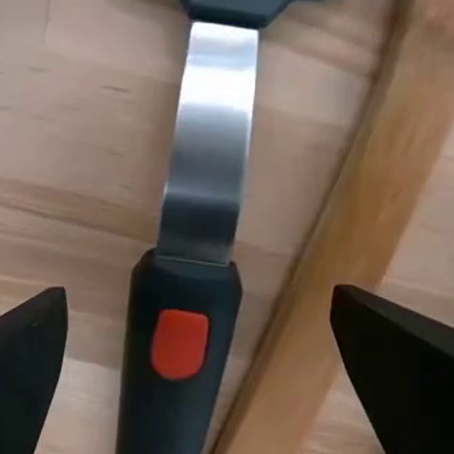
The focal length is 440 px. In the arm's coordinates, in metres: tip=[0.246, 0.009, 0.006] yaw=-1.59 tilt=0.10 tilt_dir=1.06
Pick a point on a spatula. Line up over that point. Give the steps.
Spatula: pixel (198, 254)
Spot straight below the gripper: (207, 301)
Gap right in the image: about -0.003 m
Gap up in the image: about 0.012 m
Image right, in the arm's axes = (cos(yaw), sin(yaw)) = (cos(-1.59), sin(-1.59)) = (-0.019, -1.000)
Image up, in the arm's axes = (-sin(yaw), cos(yaw)) = (1.000, -0.019)
Move = gap right * image right + gap up * image up = -0.003 * (-0.019, -1.000) + 0.012 * (1.000, -0.019) = (0.012, 0.003) m
Target = tip + move = (0.246, 0.009) + (0.012, 0.003) = (0.258, 0.012) m
Length of the move = sqrt(0.012^2 + 0.003^2) = 0.012 m
Lined up already (within 0.02 m)? 0.012 < 0.02, so yes
